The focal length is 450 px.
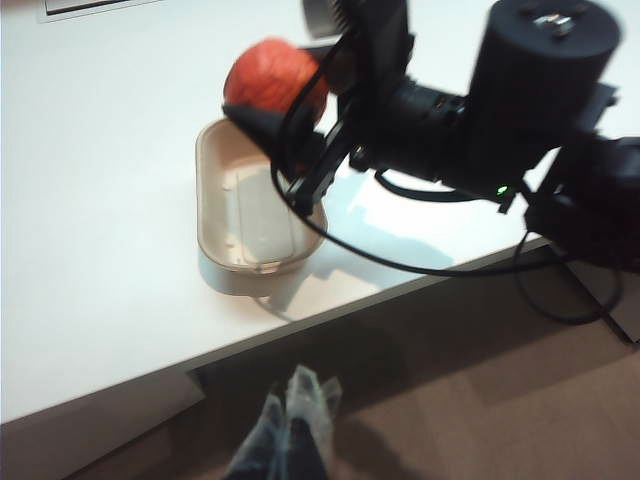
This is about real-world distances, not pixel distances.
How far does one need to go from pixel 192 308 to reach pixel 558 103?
32.5 centimetres

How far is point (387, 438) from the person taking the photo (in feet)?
3.40

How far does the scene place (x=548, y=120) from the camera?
22.7cm

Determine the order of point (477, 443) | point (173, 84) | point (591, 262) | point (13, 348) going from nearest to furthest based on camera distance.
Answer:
point (591, 262) → point (13, 348) → point (173, 84) → point (477, 443)

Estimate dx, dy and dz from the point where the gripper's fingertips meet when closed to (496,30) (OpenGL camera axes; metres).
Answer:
(0.089, 0.138, -0.123)

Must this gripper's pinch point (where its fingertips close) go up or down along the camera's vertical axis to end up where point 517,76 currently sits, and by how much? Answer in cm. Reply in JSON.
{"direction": "up", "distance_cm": 11.7}

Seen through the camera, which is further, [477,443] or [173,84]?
[477,443]

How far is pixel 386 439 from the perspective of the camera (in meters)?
1.03

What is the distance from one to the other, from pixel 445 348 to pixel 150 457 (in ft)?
2.41

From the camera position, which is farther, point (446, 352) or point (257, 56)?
point (446, 352)

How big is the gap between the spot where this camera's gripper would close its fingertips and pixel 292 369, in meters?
1.07

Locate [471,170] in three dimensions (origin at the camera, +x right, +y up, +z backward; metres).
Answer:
(0.087, 0.043, -0.277)

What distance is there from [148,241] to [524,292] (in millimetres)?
1031

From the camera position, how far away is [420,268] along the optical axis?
0.42 meters

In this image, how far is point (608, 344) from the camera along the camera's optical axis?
114.2cm

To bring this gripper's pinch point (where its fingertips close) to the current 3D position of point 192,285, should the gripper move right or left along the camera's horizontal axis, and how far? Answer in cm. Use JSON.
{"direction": "left", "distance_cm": 11.7}

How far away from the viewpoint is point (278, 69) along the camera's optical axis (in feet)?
1.01

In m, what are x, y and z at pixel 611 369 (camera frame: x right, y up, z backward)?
(0.688, -0.312, -1.109)

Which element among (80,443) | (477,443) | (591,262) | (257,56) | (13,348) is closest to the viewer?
(591,262)

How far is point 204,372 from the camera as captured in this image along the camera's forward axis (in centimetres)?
111.9

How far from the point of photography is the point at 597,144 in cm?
24.0

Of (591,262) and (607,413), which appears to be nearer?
(591,262)

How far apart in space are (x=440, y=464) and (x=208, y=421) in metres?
0.53

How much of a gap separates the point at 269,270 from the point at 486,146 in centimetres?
19.8

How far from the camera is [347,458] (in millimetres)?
1016

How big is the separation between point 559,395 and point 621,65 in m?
0.78

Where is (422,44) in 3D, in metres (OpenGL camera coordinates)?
(0.127, 0.266, -0.616)
